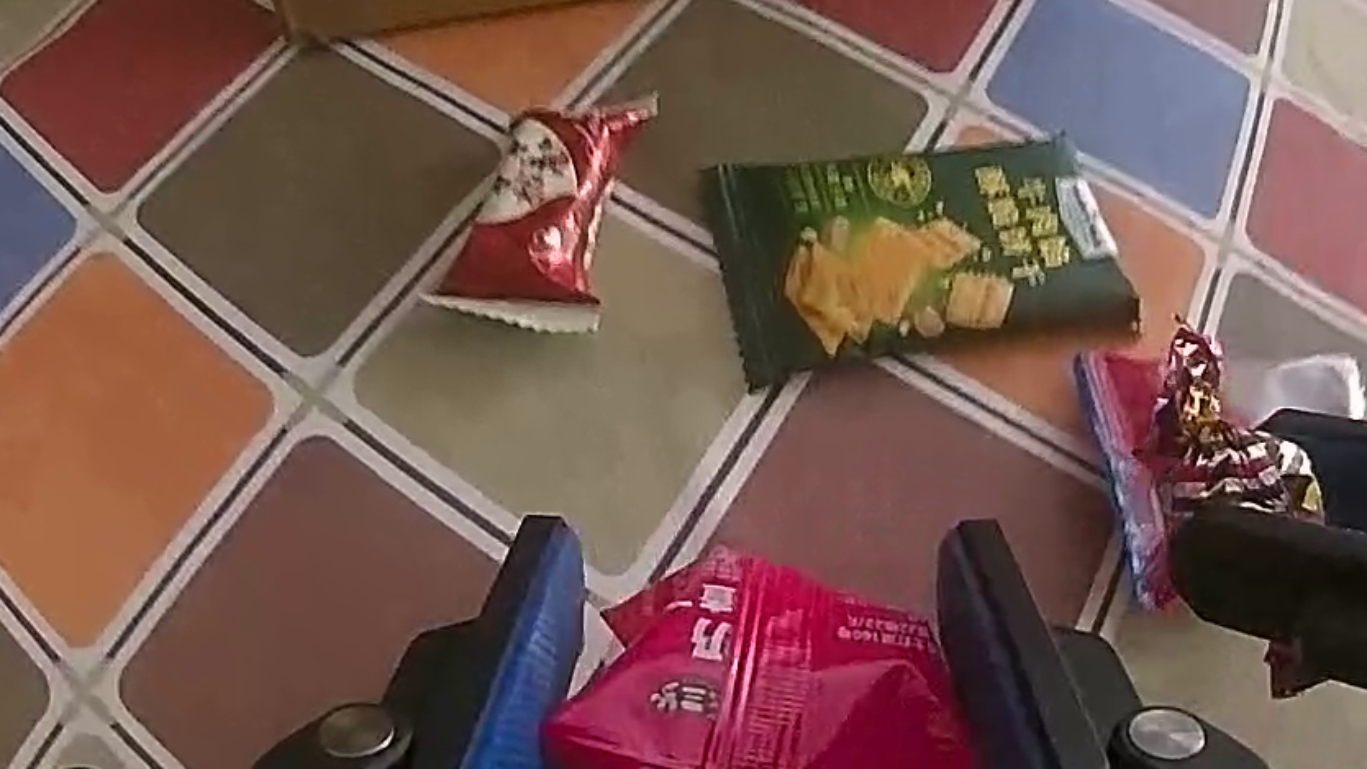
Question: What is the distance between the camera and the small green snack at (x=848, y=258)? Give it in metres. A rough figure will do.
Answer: About 0.20 metres

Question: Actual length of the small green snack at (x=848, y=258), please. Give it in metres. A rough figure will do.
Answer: About 0.08 metres

